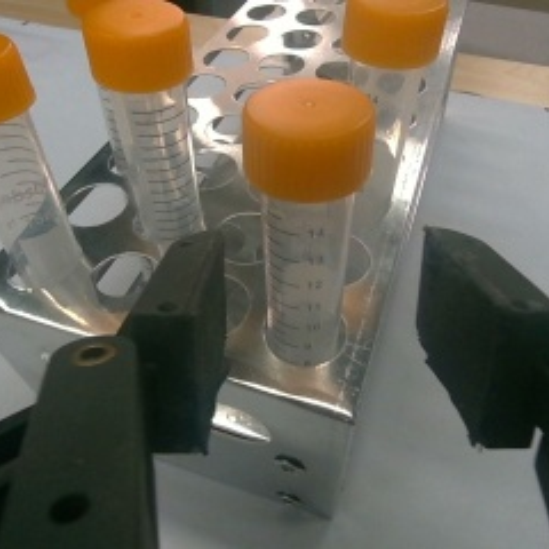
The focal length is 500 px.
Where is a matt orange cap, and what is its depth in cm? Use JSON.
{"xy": [394, 28], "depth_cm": 9.8}
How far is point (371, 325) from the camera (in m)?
0.11
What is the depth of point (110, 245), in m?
0.13
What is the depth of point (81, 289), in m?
0.12
